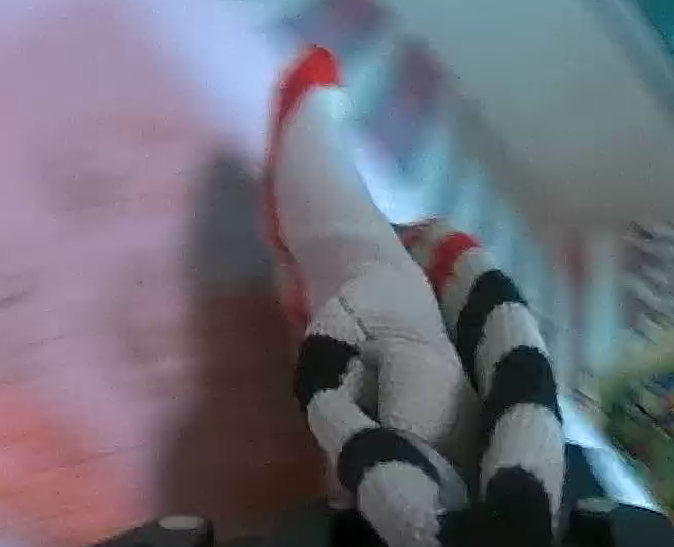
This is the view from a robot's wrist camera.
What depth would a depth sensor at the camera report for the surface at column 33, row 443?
roughly 0.18 m
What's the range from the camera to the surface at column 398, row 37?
roughly 1.58 m
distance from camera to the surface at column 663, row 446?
roughly 1.28 m
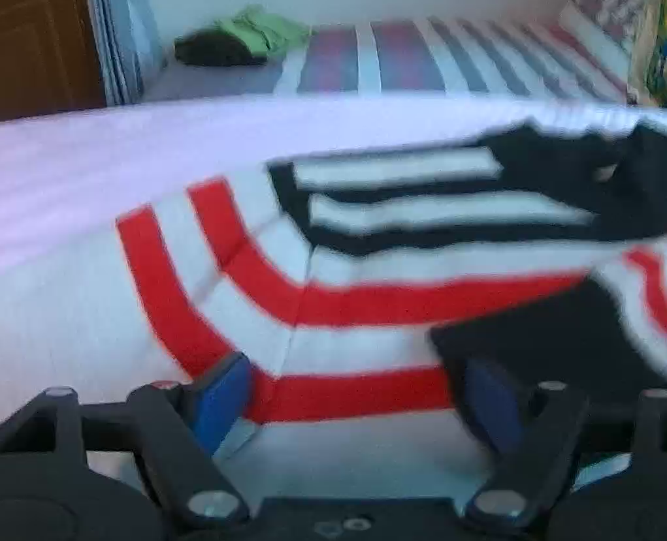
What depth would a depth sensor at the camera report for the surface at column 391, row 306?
roughly 0.18 m
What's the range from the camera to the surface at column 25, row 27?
roughly 1.43 m
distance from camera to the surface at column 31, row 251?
roughly 0.22 m
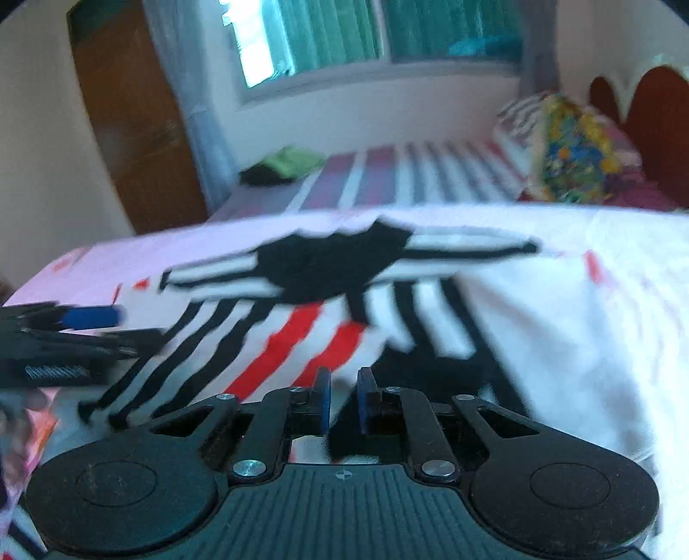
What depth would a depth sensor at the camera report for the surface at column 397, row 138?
roughly 1.53 m
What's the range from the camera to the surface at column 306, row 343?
roughly 0.22 m
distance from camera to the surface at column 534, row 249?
roughly 0.26 m
